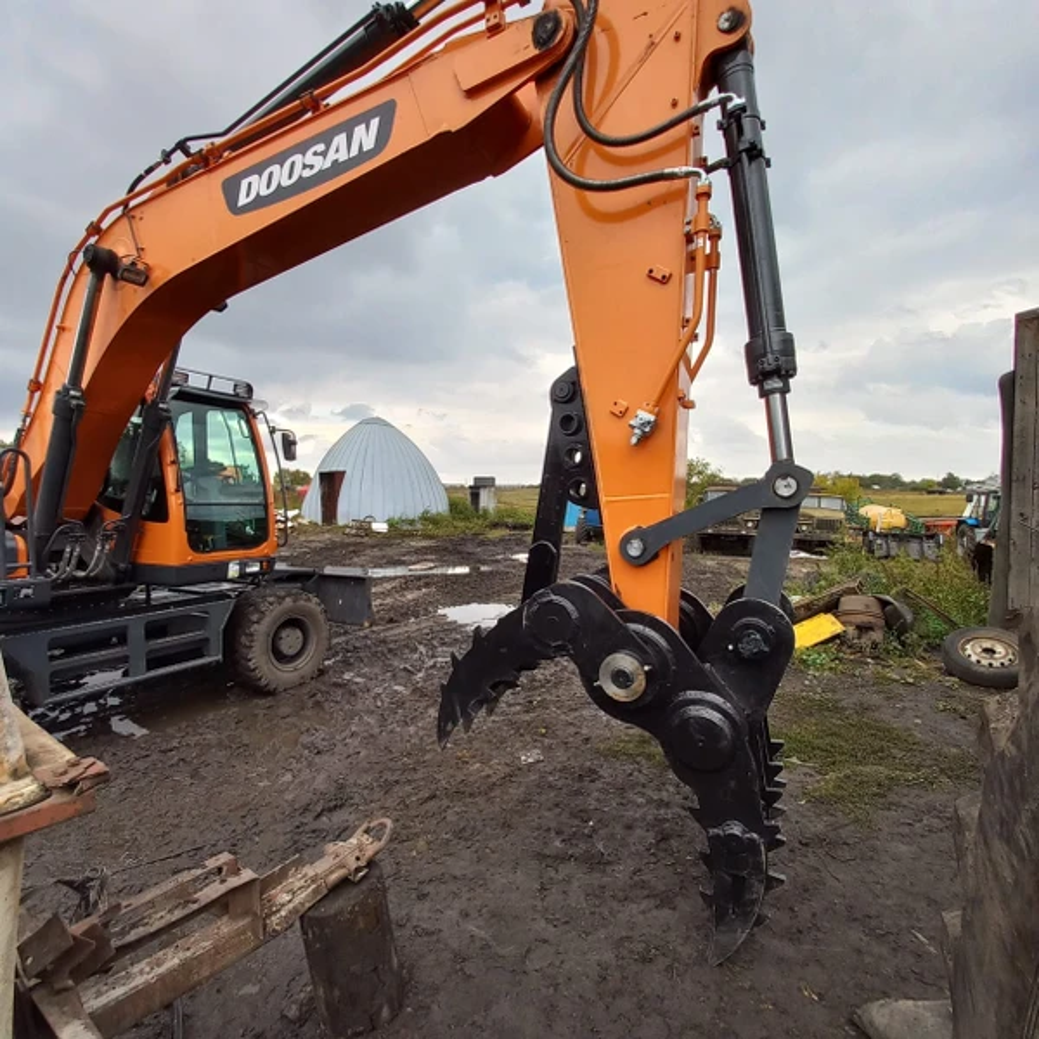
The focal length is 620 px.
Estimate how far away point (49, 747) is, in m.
1.23
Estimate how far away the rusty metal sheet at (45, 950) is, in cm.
139.5
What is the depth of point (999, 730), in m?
1.32
